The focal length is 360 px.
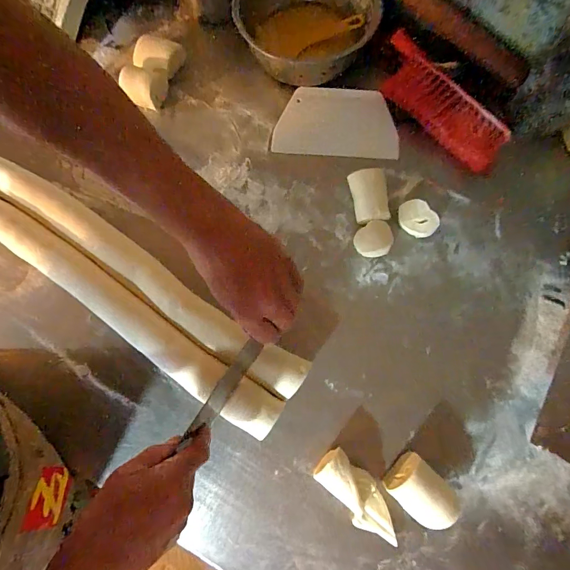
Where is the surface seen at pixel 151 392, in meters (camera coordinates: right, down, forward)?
(-0.169, 0.136, 0.460)

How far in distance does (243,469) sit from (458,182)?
48.2 centimetres

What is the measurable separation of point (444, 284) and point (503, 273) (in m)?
0.083

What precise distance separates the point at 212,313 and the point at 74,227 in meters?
0.224

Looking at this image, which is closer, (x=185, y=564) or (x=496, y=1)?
(x=496, y=1)

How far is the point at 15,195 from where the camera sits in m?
0.501

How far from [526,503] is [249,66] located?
2.256 ft

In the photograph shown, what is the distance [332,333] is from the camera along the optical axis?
0.473 m

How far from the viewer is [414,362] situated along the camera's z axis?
1.530 ft

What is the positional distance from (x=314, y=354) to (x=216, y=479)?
0.617 ft

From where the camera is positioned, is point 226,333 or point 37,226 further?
point 37,226

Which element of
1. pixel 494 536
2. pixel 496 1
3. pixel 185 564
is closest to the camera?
pixel 494 536

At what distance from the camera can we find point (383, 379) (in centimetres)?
46.1

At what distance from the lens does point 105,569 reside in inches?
11.73

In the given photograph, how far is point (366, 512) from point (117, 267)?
16.50 inches

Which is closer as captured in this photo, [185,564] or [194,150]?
[194,150]

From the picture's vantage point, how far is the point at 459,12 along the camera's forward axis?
1.655 ft

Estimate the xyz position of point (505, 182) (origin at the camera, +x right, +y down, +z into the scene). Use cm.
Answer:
(31.4, -14.6, 51.8)

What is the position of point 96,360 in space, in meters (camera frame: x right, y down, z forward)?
(-0.245, 0.098, 0.472)

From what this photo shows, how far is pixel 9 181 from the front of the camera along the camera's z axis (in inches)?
19.79

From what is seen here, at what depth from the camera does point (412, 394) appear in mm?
457

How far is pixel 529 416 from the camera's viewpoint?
44.3 cm

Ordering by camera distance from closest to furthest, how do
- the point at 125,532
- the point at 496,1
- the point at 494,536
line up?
1. the point at 125,532
2. the point at 494,536
3. the point at 496,1
